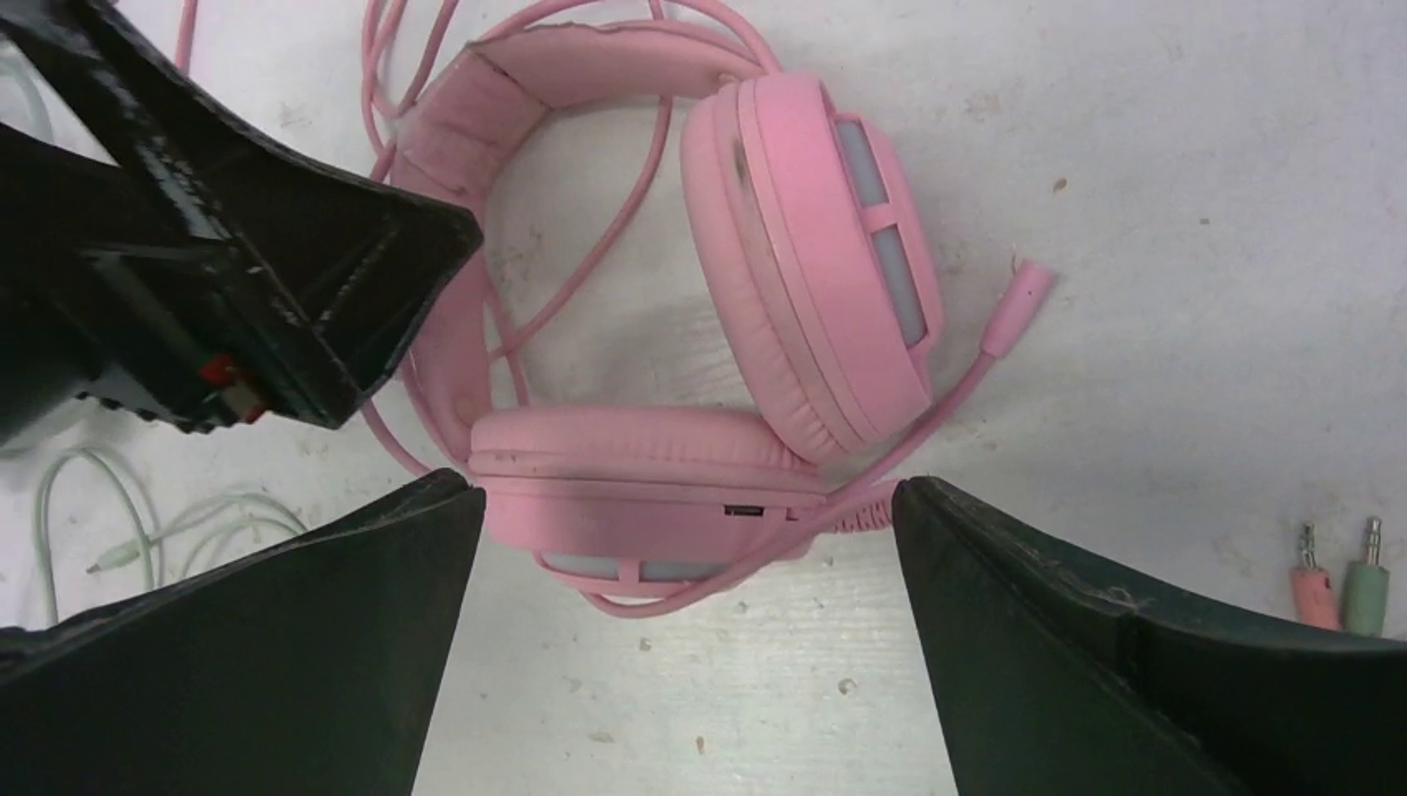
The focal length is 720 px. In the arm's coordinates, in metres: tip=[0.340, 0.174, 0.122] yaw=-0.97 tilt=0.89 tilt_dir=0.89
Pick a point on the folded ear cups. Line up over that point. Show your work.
Folded ear cups: pixel (652, 471)
Going straight down, the gripper lands at: (730, 465)
Gap right in the image ≈ -0.018 m
Gap up in the image ≈ -0.002 m
Image right, in the arm's axes = (cos(yaw), sin(yaw)) = (cos(-0.97), sin(-0.97)) = (0.565, -0.825)
Image up, in the arm's axes = (-sin(yaw), cos(yaw)) = (0.825, 0.565)
Move = gap right × image right + gap up × image up = -0.018 × (0.565, -0.825) + (-0.002) × (0.825, 0.565) = (-0.012, 0.014) m
New position = tip + move = (0.340, 0.174) + (-0.012, 0.014) = (0.328, 0.188) m
Distance to move = √((-0.012)² + 0.014²) = 0.018 m
Lined up before moving (within 0.02 m)? 0.018 < 0.02, so yes
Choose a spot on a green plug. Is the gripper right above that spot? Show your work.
Green plug: pixel (1368, 599)
Going straight down, the gripper lands at: (730, 465)
Gap right in the image ≈ 0.165 m
Gap up in the image ≈ -0.042 m
Image right, in the arm's axes = (cos(yaw), sin(yaw)) = (cos(-0.97), sin(-0.97)) = (0.565, -0.825)
Image up, in the arm's axes = (-sin(yaw), cos(yaw)) = (0.825, 0.565)
Move = gap right × image right + gap up × image up = 0.165 × (0.565, -0.825) + (-0.042) × (0.825, 0.565) = (0.059, -0.160) m
New position = tip + move = (0.340, 0.174) + (0.059, -0.160) = (0.399, 0.014) m
Distance to move = √(0.059² + (-0.160)²) = 0.171 m
Lined up (within 0.02 m)? 0.171 ≥ 0.02, so no
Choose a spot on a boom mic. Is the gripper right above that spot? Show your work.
Boom mic: pixel (1016, 305)
Going straight down, the gripper lands at: (730, 465)
Gap right in the image ≈ 0.073 m
Gap up in the image ≈ 0.045 m
Image right, in the arm's axes = (cos(yaw), sin(yaw)) = (cos(-0.97), sin(-0.97)) = (0.565, -0.825)
Image up, in the arm's axes = (-sin(yaw), cos(yaw)) = (0.825, 0.565)
Move = gap right × image right + gap up × image up = 0.073 × (0.565, -0.825) + 0.045 × (0.825, 0.565) = (0.078, -0.035) m
New position = tip + move = (0.340, 0.174) + (0.078, -0.035) = (0.418, 0.139) m
Distance to move = √(0.078² + (-0.035)²) = 0.085 m
Lined up (within 0.02 m)? 0.085 ≥ 0.02, so no
